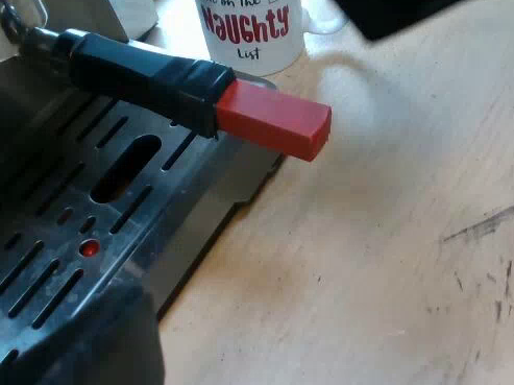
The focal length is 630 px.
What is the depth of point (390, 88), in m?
0.50
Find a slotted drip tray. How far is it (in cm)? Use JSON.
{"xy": [117, 195], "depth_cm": 37.0}
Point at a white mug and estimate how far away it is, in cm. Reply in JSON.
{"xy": [261, 13], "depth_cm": 46.6}
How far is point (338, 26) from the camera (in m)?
0.53
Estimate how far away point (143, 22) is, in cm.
54.0
